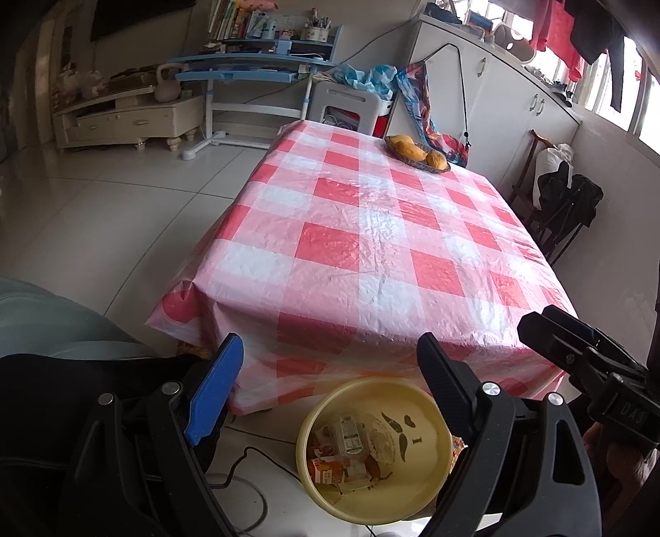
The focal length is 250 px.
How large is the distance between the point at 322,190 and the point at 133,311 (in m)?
0.624

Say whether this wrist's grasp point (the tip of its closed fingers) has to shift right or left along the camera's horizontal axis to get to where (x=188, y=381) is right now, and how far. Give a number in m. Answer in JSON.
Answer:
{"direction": "left", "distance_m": 0.051}

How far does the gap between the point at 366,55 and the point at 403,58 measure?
0.677 ft

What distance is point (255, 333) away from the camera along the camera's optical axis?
7.70 inches

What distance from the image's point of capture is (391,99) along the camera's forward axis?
1.056 meters

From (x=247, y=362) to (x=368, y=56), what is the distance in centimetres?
156.0

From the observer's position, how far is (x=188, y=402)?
0.066m

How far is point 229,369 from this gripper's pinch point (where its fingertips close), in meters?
0.055

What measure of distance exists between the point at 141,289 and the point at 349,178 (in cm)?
65.9

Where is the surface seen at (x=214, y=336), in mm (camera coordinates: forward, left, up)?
(201, 100, -59)

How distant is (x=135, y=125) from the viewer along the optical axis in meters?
1.040

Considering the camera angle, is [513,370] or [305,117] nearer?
[513,370]

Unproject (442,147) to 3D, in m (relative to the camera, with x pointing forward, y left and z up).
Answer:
(1.125, -0.597, 0.631)

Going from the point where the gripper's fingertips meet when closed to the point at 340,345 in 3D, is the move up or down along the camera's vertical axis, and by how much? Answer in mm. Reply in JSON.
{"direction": "down", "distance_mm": 24}

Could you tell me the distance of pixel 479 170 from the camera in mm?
1237

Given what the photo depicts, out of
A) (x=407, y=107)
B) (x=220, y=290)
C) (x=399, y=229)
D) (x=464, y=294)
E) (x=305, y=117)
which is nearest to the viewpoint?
(x=220, y=290)

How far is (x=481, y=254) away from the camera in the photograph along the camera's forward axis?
291 mm

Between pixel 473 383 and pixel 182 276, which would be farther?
pixel 182 276

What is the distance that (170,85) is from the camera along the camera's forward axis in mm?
932

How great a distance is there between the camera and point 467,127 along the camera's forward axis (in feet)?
3.516

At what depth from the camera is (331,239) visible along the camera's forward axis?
24.0cm

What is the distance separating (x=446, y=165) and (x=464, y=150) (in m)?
0.919

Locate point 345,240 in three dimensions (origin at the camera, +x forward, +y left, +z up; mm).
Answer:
(244, -17, 27)

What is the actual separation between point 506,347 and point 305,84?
1.549m

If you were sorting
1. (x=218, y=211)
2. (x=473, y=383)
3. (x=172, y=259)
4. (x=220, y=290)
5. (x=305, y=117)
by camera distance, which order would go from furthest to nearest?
(x=305, y=117), (x=218, y=211), (x=172, y=259), (x=220, y=290), (x=473, y=383)

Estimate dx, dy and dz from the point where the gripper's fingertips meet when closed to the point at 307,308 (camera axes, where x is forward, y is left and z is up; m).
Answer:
(0.048, 0.015, 0.007)

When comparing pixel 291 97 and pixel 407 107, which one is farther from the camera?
pixel 291 97
